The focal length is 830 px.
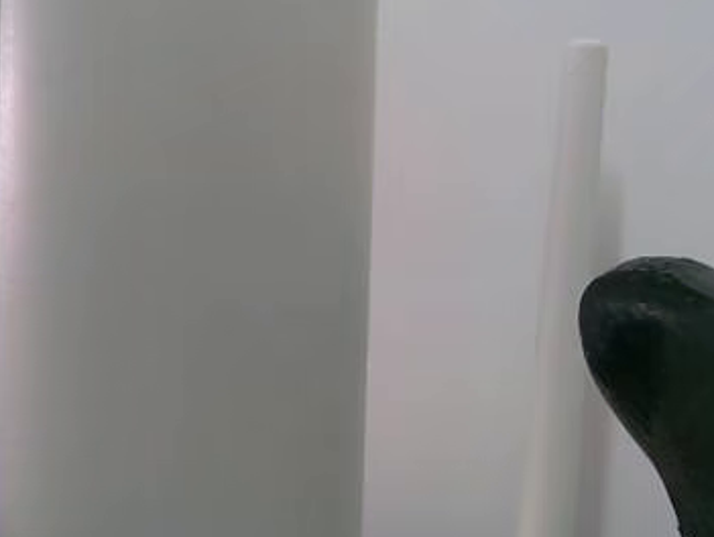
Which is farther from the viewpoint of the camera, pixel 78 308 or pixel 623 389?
pixel 623 389

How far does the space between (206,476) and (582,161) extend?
48.8 cm

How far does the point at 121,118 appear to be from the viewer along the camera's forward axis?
60mm

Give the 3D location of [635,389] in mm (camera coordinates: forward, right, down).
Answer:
(91, 29, 13)

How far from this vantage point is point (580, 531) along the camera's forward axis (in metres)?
0.606

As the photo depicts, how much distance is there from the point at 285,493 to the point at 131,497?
0.012 m

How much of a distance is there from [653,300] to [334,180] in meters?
0.041

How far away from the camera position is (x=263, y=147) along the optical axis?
0.063 meters

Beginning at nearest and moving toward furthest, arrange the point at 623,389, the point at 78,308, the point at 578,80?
the point at 78,308 < the point at 623,389 < the point at 578,80

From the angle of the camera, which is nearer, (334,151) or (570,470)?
(334,151)

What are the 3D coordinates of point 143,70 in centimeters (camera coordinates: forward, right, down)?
(6.0, -1.6, -1.5)

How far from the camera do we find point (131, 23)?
0.195 ft

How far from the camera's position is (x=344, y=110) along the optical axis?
0.068 metres

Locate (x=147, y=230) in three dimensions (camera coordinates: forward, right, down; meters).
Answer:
(0.060, -0.016, -0.003)

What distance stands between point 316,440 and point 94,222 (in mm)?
25

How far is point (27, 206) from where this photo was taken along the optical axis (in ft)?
0.200

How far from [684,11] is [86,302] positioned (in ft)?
1.878

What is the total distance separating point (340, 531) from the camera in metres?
0.070

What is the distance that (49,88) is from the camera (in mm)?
60

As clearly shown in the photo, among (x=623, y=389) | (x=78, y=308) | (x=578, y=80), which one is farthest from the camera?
(x=578, y=80)

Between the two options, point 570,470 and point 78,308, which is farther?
point 570,470

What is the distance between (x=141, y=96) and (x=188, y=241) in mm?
11

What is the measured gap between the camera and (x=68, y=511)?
6.0 cm
